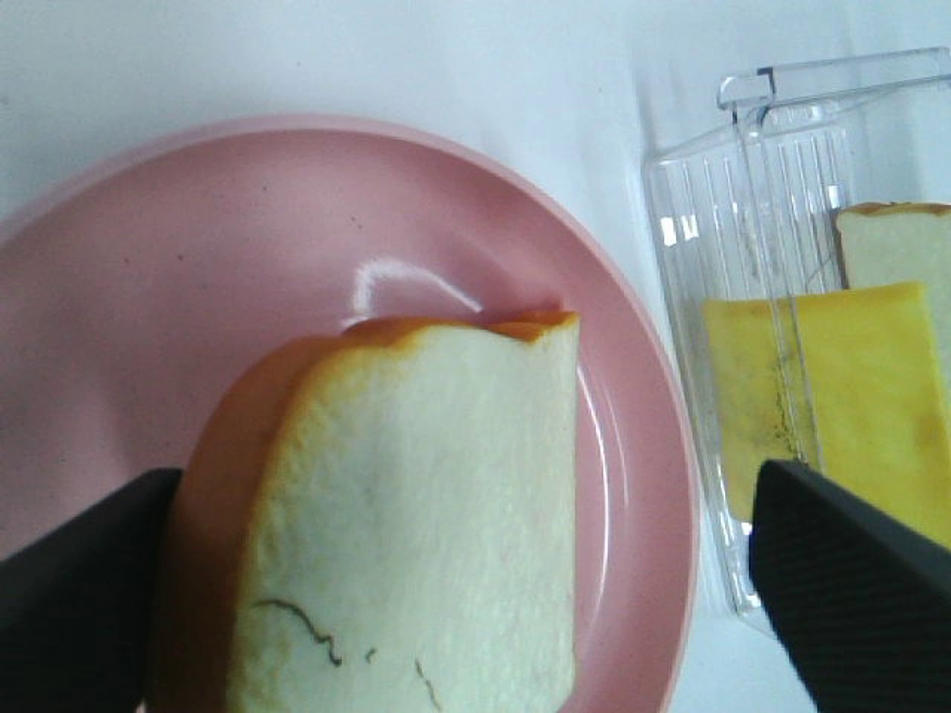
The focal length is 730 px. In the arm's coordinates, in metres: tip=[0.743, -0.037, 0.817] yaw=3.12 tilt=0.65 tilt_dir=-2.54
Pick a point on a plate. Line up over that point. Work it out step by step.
Plate: at (223, 241)
Where the gripper would land: (316, 449)
Gap right in the image: about -0.023 m
Gap up in the image: about 0.050 m
Image right, in the arm's axes = (cos(yaw), sin(yaw)) = (cos(3.12), sin(3.12)) = (-1.000, 0.022)
Image up, in the arm's axes = (-sin(yaw), cos(yaw)) = (-0.022, -1.000)
Move = gap right * image right + gap up * image up = -0.023 * (-1.000, 0.022) + 0.050 * (-0.022, -1.000) = (0.022, -0.051) m
Goal = tip + move = (0.743, -0.037) + (0.022, -0.051) = (0.765, -0.088) m
Distance to move = sqrt(0.022^2 + (-0.051)^2) = 0.056 m
Lined up before moving (within 0.02 m)? 0.056 >= 0.02, so no
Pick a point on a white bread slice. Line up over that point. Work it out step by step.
White bread slice: at (893, 244)
Where the gripper would land: (316, 449)
Gap right in the image: about 0.226 m
Gap up in the image: about 0.066 m
Image right, in the arm's axes = (cos(yaw), sin(yaw)) = (cos(3.12), sin(3.12)) = (-1.000, 0.022)
Image up, in the arm's axes = (-sin(yaw), cos(yaw)) = (-0.022, -1.000)
Move = gap right * image right + gap up * image up = 0.226 * (-1.000, 0.022) + 0.066 * (-0.022, -1.000) = (-0.227, -0.061) m
Goal = tip + move = (0.743, -0.037) + (-0.227, -0.061) = (0.516, -0.098) m
Distance to move = sqrt((-0.227)^2 + (-0.061)^2) = 0.235 m
Lined up before moving (within 0.02 m)? 0.235 >= 0.02, so no
